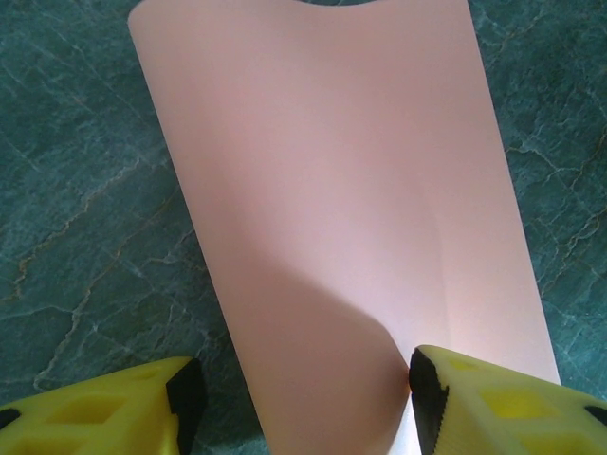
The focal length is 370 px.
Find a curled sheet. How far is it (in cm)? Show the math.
Pixel: (332, 133)
Endpoints: (202, 245), (506, 170)
Size in the image = √((506 - 202)² + (245 - 170)²) = 313 px
Actual size ≈ 8.6 cm
Depth = focal length · actual size / size in the image = 370 · 8.6 / 313 = 10.2 cm
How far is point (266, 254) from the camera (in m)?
0.088
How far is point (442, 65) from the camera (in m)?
0.100
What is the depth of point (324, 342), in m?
0.092
